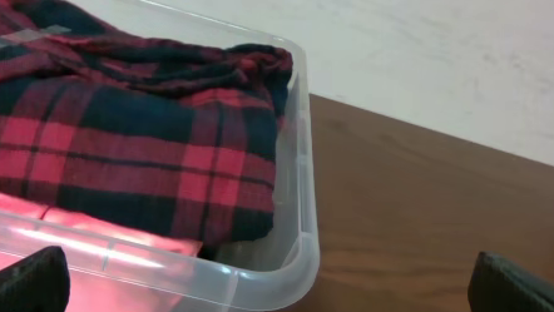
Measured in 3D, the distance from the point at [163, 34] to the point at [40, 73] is 16.0 cm.
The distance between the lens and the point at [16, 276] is 7.7 cm.
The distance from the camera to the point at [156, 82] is 24.3 cm.
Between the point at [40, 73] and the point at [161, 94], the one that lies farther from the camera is the point at [161, 94].
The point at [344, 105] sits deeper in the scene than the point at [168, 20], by 28.0 cm.
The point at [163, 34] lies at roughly 34.8 cm from the camera.
